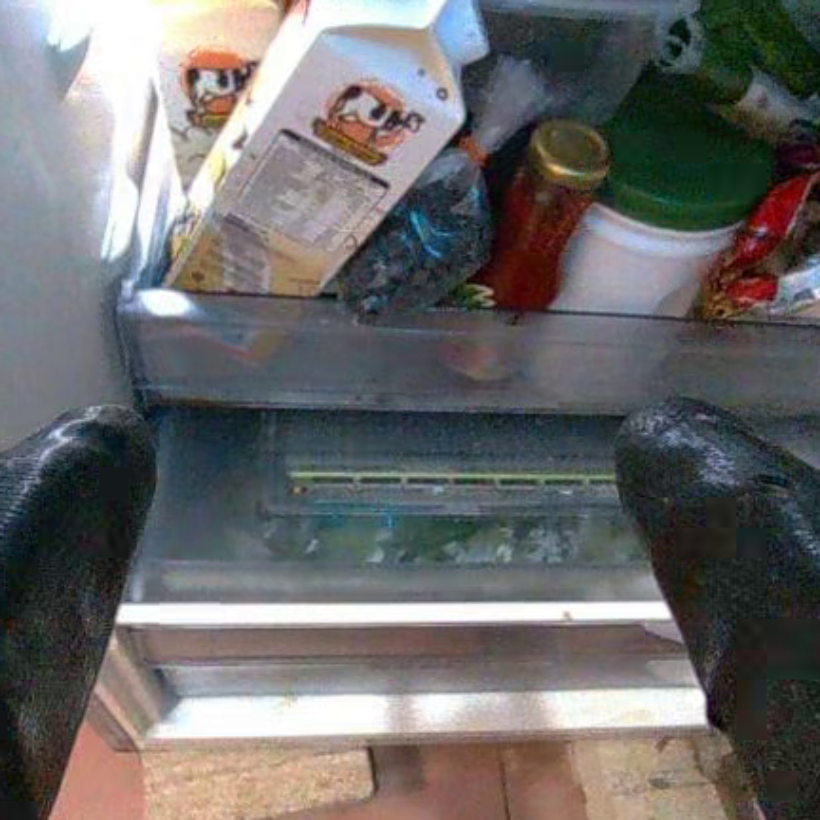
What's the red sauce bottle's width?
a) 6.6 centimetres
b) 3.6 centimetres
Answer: b) 3.6 centimetres
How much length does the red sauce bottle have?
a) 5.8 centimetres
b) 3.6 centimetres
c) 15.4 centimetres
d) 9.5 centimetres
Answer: d) 9.5 centimetres
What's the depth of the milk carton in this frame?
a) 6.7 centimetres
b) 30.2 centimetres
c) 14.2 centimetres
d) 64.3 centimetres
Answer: b) 30.2 centimetres
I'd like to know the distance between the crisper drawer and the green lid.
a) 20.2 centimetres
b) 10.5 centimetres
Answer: a) 20.2 centimetres
